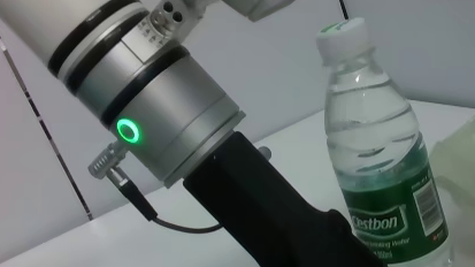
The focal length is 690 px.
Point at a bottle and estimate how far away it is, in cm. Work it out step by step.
Pixel: (381, 162)
Edge pixels: (336, 174), (426, 146)
Apparent span = sqrt((426 - 336)**2 + (174 - 146)**2) = 94 px
True span ~ 5.9 cm
Depth = focal length * true span / apparent span = 690 * 5.9 / 94 = 43.3 cm
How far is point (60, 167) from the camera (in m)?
0.807
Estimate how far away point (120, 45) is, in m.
0.314
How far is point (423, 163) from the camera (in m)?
0.431
